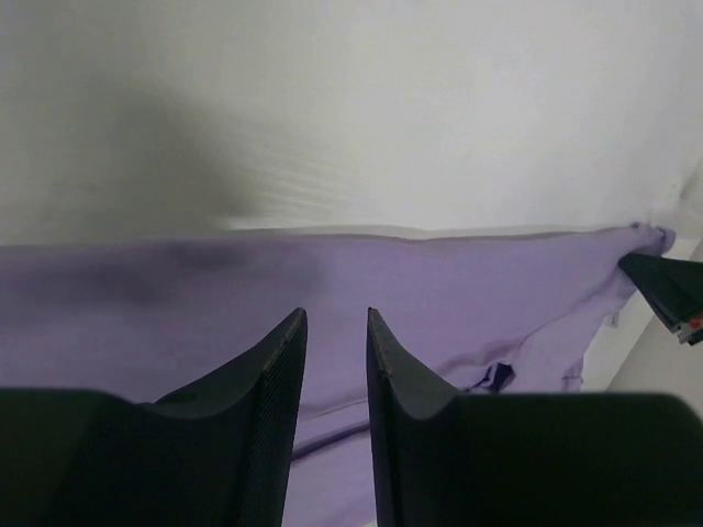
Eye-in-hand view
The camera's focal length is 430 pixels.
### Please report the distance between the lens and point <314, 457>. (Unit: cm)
approximately 25.6cm

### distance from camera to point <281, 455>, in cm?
approximately 10.1cm

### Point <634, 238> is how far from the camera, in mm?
approximately 420mm

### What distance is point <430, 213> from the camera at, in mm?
approximately 219mm

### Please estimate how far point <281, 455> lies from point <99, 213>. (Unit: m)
approximately 0.086m

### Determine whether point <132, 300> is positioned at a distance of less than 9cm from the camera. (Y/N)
N

